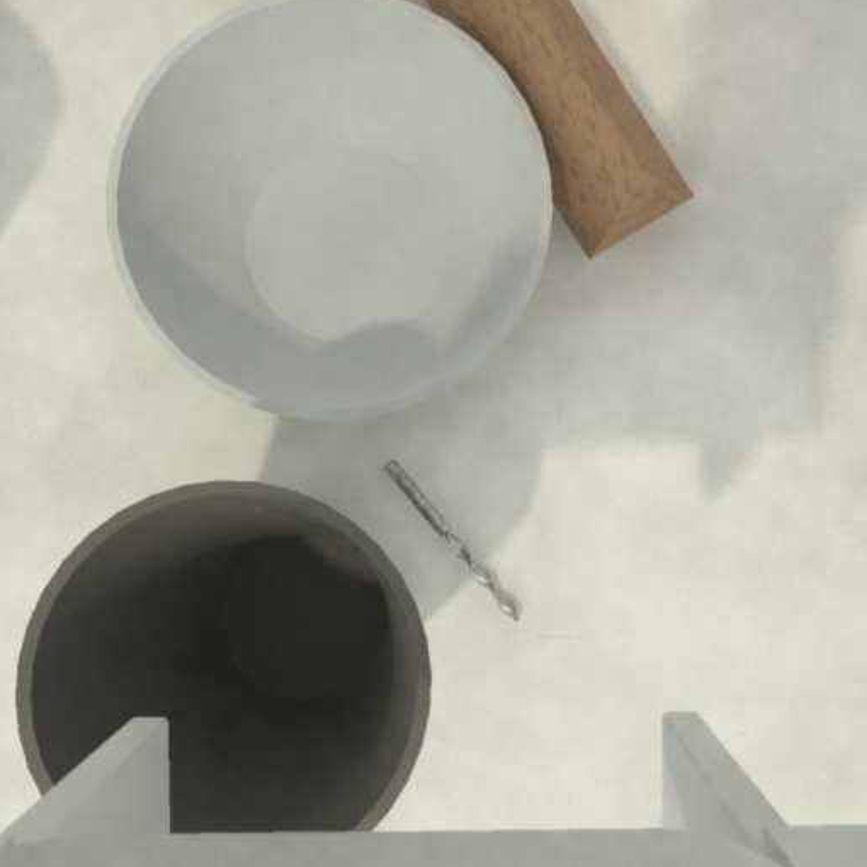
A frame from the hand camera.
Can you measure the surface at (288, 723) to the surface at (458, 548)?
3 in
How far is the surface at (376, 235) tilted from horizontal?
0°
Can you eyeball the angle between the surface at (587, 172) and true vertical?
0°
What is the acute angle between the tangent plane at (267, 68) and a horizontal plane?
59°
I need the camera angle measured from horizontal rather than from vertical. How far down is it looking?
85°
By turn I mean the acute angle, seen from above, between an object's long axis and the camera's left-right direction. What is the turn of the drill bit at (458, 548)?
50°
